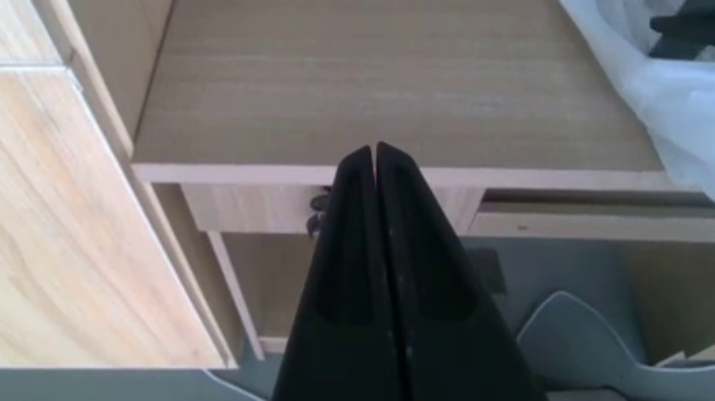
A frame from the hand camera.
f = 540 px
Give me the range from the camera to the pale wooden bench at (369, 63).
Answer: Maybe 52.8 cm.
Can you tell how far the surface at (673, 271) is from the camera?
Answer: About 105.5 cm from the camera.
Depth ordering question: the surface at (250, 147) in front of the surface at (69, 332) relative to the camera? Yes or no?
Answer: Yes.
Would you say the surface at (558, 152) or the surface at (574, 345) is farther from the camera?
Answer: Farther: the surface at (574, 345)
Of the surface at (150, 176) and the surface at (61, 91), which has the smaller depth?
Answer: The nearer one is the surface at (61, 91).
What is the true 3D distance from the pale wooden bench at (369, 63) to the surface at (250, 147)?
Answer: Looks like 15.1 cm.
